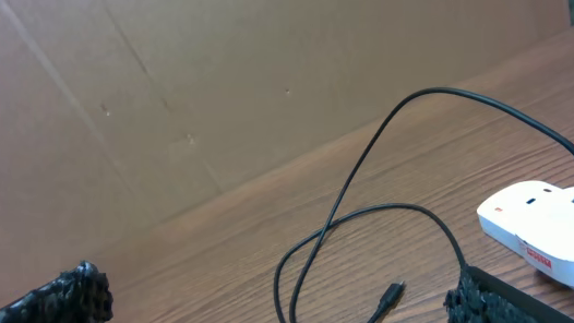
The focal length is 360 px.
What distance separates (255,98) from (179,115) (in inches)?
5.35

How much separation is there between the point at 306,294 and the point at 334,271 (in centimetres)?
3.7

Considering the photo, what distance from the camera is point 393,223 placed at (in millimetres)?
388

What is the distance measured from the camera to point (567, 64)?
493 mm

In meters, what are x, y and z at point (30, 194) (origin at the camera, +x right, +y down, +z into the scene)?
(-0.478, 0.062, 0.653)

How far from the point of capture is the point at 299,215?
1.601ft

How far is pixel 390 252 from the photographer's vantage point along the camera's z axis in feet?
1.165

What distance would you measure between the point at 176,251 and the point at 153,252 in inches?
2.42

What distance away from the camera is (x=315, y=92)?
0.610 metres

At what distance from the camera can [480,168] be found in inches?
15.60

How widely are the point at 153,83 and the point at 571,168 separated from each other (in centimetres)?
57.5

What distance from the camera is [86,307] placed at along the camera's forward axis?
3.32 inches

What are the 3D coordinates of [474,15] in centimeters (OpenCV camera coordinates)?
(30.8, -24.0, 57.4)

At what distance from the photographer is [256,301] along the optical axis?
0.383 m

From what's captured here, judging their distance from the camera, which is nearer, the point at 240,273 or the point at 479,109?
the point at 240,273

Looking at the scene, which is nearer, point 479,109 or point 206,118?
point 479,109

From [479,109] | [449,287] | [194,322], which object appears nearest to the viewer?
[449,287]

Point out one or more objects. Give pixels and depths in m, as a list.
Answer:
- brown cardboard wall (214, 68): 0.586 m
